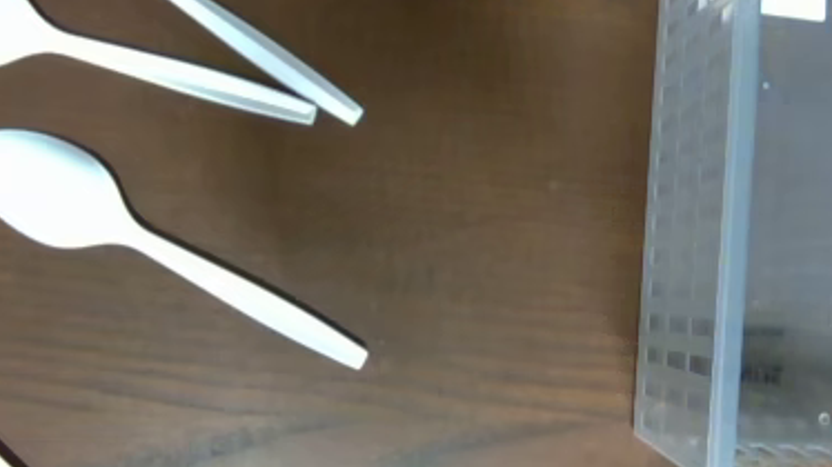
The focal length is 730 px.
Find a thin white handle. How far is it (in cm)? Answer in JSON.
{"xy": [228, 285], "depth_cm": 28.0}
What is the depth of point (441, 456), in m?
0.293
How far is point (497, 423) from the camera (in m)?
0.297
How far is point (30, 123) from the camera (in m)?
0.270
